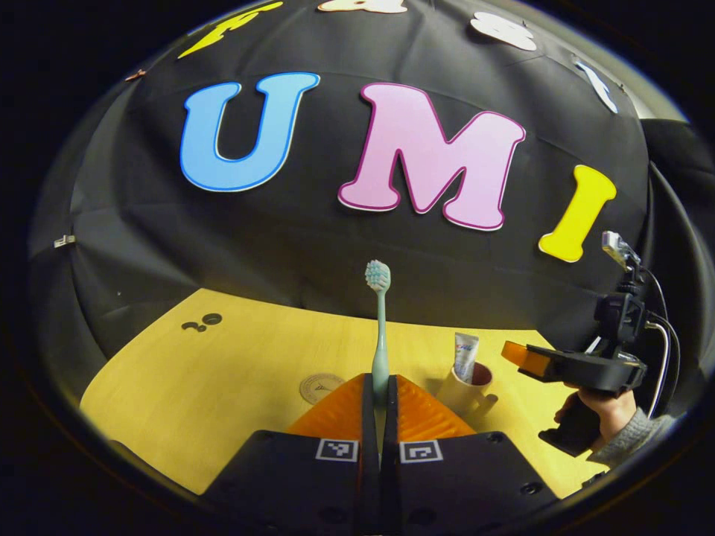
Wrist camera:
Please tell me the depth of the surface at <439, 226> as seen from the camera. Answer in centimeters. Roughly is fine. 48 centimeters
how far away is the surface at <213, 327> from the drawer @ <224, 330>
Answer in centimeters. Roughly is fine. I can't tell, because I don't see any drawer.
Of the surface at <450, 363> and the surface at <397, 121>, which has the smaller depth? The surface at <397, 121>
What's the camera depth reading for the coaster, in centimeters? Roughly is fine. 40 centimeters
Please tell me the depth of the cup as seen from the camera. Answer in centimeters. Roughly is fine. 30 centimeters
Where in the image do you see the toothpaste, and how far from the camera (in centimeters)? <464, 356>, 33 centimeters
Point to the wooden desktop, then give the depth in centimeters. <220, 372>, 37 centimeters
